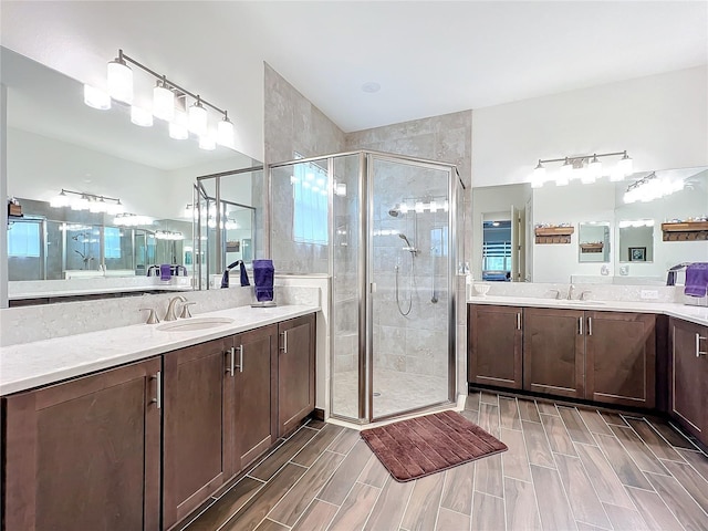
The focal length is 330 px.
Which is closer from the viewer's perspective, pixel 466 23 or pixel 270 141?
pixel 466 23

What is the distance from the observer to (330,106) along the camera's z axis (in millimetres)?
3553

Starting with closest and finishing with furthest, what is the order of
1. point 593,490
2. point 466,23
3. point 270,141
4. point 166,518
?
point 166,518, point 593,490, point 466,23, point 270,141

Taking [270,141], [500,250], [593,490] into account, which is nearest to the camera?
[593,490]

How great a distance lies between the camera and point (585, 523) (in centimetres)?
150

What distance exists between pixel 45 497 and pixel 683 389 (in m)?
3.43

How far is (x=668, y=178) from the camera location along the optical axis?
2.88 m

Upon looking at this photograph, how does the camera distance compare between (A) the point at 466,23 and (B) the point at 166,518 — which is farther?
(A) the point at 466,23

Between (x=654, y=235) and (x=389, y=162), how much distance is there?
245 cm

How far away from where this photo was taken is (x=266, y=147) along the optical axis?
2740 mm

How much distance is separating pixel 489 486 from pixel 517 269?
218cm

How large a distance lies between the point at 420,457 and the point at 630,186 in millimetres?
3014

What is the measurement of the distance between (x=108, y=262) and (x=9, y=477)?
3.47 ft

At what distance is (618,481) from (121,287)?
288 cm

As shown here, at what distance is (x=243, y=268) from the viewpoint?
256cm

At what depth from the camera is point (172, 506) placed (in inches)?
53.3

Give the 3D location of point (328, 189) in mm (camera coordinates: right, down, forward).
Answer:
(-215, -627, 2721)

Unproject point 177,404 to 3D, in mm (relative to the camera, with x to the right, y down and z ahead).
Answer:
(-741, 583, 1381)

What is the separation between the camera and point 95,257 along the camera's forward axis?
165 cm

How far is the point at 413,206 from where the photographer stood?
3291 millimetres

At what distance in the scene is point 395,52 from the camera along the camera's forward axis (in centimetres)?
263

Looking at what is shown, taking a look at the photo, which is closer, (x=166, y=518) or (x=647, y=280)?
(x=166, y=518)

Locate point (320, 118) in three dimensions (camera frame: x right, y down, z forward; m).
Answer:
(-0.37, -1.62, 3.63)
